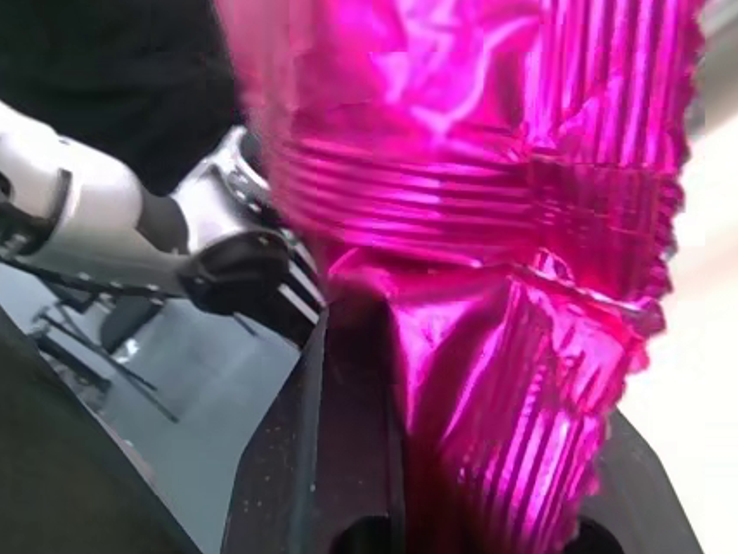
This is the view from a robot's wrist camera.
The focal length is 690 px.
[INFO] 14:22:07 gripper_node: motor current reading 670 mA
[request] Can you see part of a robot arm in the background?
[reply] Yes, a robot arm is visible on the left.
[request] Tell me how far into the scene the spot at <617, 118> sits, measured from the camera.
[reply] Roughly 6.0 centimeters
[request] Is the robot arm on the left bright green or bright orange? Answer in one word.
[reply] White.
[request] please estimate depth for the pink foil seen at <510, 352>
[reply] Roughly 6.3 centimeters
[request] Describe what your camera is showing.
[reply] A shiny, crinkled pink foil wrapper fills much of the view close to dark gripper jaws, with a white and silver robot arm and a grey floor behind it on the left.
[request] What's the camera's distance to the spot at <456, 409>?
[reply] Roughly 6.5 centimeters
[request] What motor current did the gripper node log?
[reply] 670 mA
